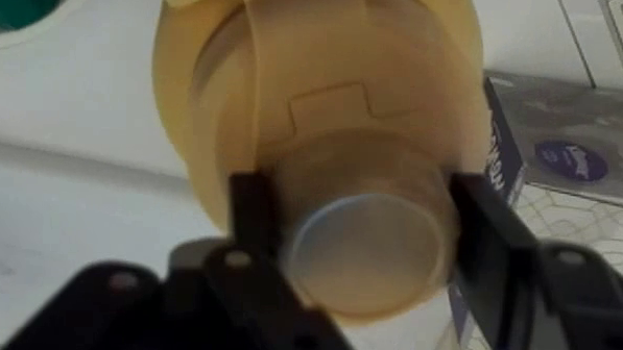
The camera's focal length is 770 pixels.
Depth estimate for the point at 10,240, please. (Unit: centimeters) Tell me briefly.
=> From where the picture was taken, the point at 10,240 is about 46.1 centimetres away.
Looking at this photo, what's the depth of the beige bottle at 318,32 (centimeters)? Tell me briefly.
=> In this image, the depth of the beige bottle at 318,32 is roughly 15.1 centimetres.
the camera and the point at 615,56 less than 80 centimetres apart? Yes or no?
=> Yes.
Checking: how far is the point at 379,110 from my camera right now (centimeters)? Tell me briefly.
=> In this image, the depth of the point at 379,110 is roughly 15.1 centimetres.
